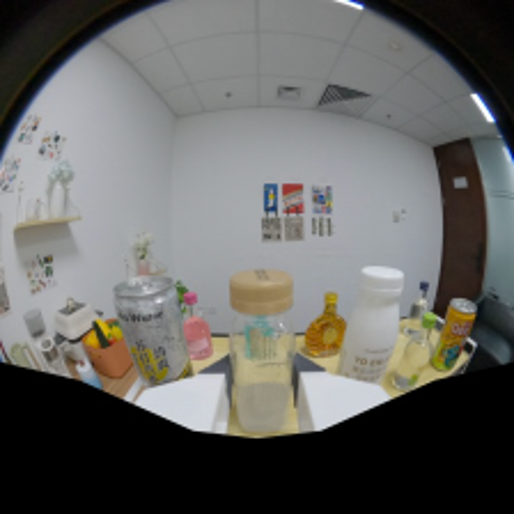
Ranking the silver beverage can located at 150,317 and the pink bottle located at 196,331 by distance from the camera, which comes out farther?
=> The pink bottle.
